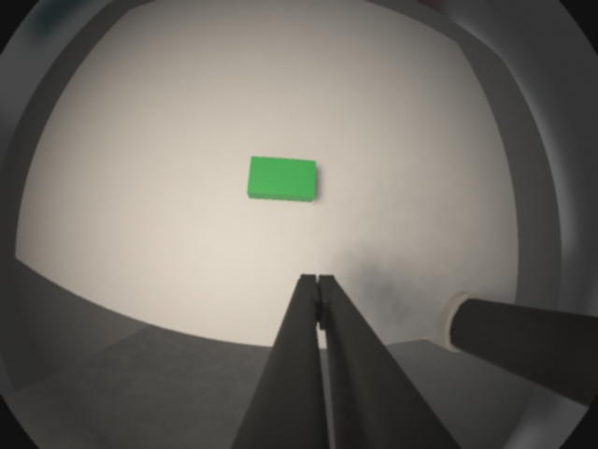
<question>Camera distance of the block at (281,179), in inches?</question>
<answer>8.2 inches.</answer>
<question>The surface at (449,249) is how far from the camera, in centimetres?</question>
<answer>24.5 centimetres.</answer>
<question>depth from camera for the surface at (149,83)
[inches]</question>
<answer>9.1 inches.</answer>
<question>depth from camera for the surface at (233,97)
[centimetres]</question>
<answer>24.1 centimetres.</answer>
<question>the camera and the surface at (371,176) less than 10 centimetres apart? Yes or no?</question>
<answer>No.</answer>
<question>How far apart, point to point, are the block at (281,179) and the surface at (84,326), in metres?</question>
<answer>1.778 metres.</answer>
